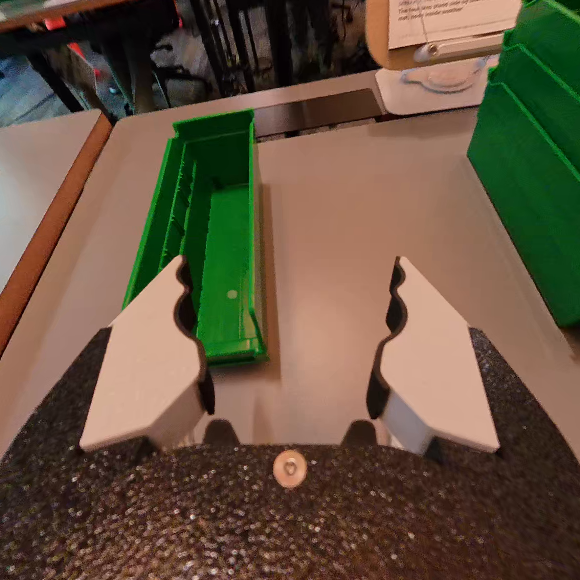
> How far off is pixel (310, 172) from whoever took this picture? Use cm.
41.1 centimetres
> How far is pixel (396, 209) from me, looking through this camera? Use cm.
35.1 centimetres
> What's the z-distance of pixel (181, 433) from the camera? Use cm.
6.9 centimetres
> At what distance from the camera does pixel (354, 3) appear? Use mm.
2428 millimetres
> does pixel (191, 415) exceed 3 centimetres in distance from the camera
yes
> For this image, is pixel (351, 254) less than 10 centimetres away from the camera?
no
